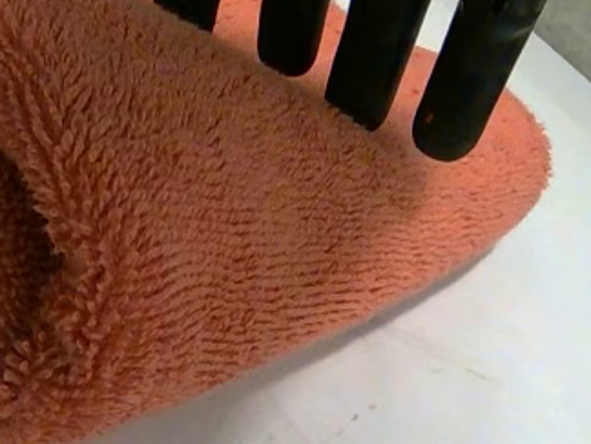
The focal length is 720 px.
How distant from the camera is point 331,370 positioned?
16.6cm

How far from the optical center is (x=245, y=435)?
0.449 feet

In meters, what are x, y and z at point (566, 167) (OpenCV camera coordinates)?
(0.134, -0.027, 0.385)

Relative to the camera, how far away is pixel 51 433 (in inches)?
3.98

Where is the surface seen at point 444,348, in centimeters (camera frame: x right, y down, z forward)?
(3.9, 3.4, 20.0)

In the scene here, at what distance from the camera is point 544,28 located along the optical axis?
2.044 feet

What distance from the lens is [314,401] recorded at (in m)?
0.15

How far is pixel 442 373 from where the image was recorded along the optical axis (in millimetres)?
191

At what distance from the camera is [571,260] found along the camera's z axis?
298 millimetres

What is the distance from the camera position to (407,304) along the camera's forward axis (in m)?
0.20

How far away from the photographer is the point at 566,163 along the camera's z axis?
39.0 centimetres

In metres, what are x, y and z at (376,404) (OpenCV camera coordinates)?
(0.018, 0.041, 0.167)
